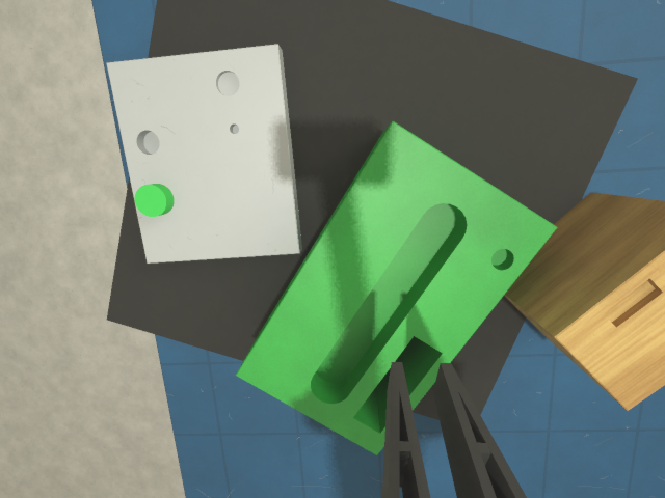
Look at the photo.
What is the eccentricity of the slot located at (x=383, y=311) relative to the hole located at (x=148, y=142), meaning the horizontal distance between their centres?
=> approx. 0.160m
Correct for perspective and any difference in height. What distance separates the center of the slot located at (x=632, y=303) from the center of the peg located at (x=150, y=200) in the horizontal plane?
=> approx. 0.235m
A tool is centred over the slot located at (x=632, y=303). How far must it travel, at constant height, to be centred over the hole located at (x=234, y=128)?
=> approx. 0.198m
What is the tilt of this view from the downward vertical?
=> approx. 14 deg
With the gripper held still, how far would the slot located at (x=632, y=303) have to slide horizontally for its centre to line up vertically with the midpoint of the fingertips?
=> approx. 0.093m
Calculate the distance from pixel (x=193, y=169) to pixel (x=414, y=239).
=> approx. 0.133m
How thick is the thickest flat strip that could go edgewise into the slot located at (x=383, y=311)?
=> approx. 0.022m
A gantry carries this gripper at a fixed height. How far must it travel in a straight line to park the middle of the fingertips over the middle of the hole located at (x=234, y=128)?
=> approx. 0.130m
